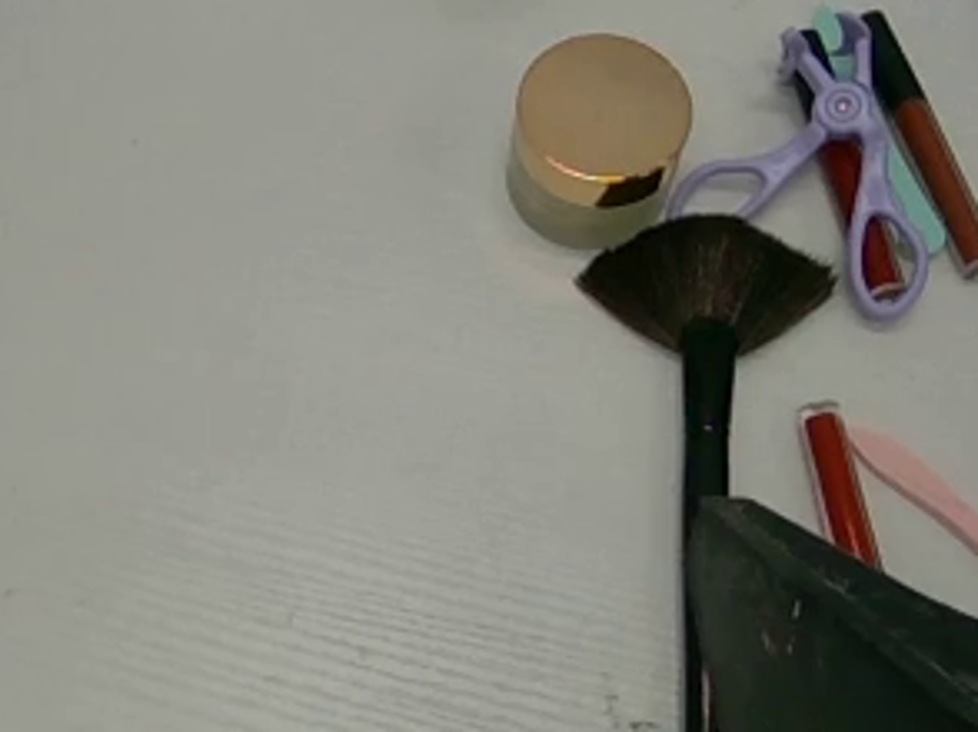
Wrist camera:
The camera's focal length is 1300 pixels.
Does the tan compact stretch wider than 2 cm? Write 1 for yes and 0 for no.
1
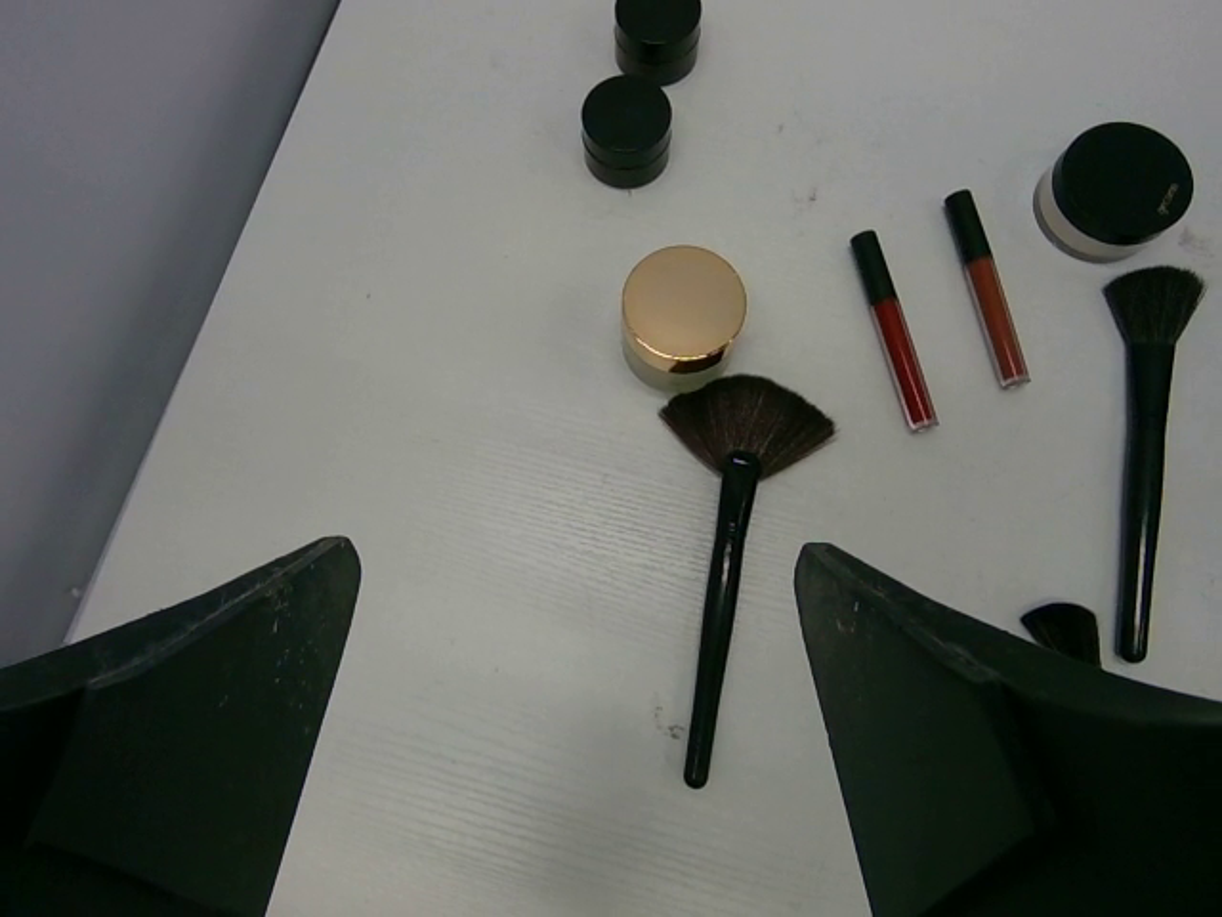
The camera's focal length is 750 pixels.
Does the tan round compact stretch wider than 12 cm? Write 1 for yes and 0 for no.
0
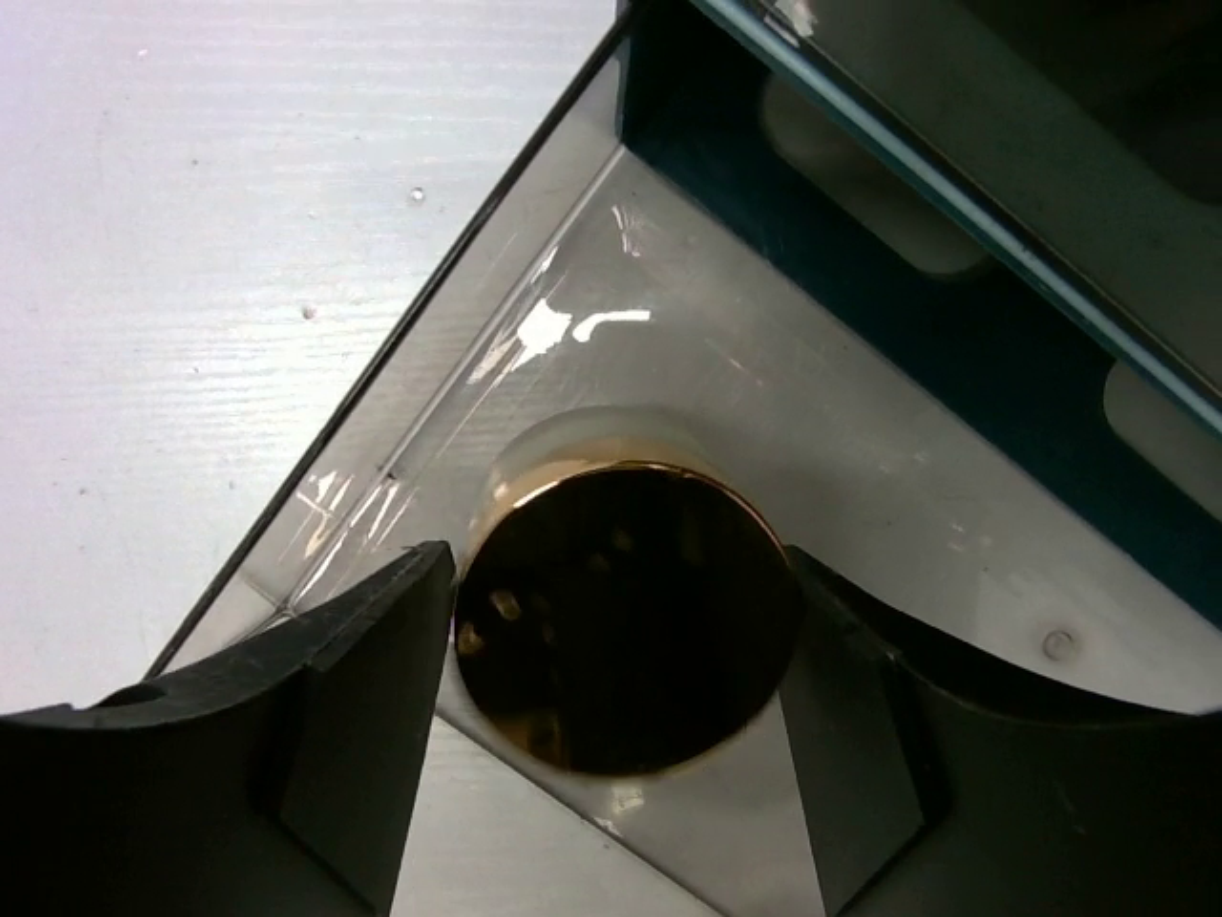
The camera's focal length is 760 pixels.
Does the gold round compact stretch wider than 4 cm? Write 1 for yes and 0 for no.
1
